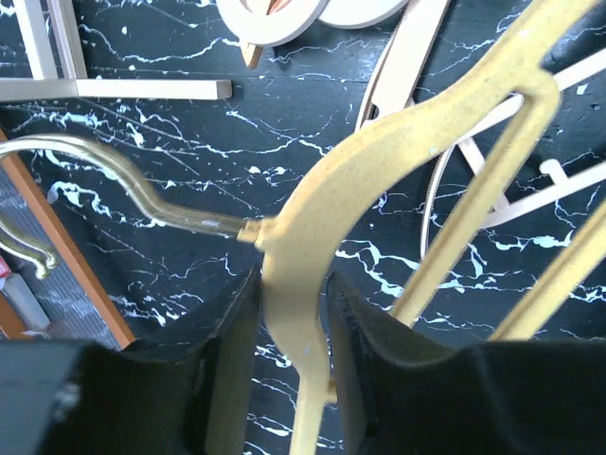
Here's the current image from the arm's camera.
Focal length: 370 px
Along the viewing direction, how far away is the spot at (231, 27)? 0.221 m
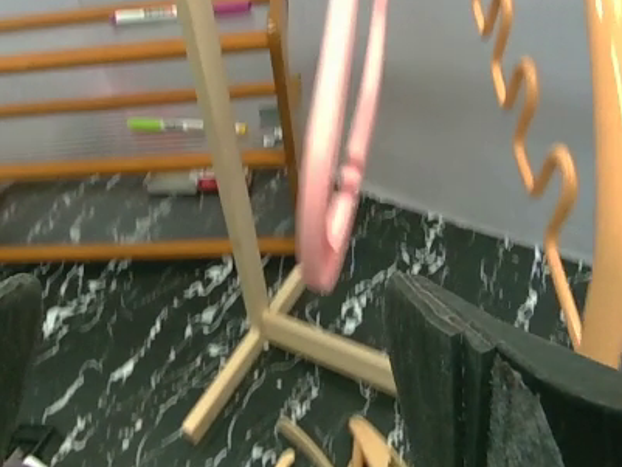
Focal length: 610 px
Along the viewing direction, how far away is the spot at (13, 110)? 0.735 m
